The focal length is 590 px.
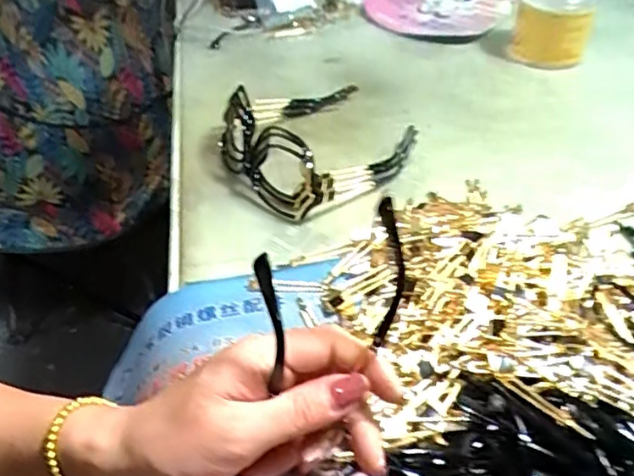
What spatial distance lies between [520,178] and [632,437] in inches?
9.64

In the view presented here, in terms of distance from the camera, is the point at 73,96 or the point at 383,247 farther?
the point at 73,96

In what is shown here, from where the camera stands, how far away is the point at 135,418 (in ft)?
0.941

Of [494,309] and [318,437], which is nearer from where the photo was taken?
[318,437]

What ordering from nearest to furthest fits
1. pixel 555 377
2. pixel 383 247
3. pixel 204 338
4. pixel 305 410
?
pixel 305 410, pixel 555 377, pixel 204 338, pixel 383 247

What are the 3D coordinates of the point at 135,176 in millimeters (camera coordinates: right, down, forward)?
(-390, -131, 1256)

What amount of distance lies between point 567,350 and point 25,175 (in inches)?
49.36

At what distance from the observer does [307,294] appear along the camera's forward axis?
40.7cm

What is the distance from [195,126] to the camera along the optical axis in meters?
0.579

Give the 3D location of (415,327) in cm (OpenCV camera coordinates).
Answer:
(6.1, 5.6, 36.7)

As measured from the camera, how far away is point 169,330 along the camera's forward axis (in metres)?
0.395

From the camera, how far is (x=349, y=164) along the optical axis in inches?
20.18

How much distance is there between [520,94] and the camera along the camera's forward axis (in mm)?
596

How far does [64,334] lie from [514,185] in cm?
120.4

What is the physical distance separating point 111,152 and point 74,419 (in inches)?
44.48

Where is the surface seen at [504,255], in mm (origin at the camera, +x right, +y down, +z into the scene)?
(123, 11, 386)

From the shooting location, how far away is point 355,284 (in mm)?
409

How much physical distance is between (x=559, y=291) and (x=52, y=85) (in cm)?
131.1

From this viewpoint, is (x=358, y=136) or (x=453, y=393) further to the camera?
(x=358, y=136)

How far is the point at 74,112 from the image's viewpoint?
136.8 cm

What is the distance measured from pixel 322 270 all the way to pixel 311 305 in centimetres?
3.3

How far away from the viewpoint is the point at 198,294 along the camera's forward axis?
16.38 inches

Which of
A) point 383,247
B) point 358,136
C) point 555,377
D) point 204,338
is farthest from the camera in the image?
point 358,136
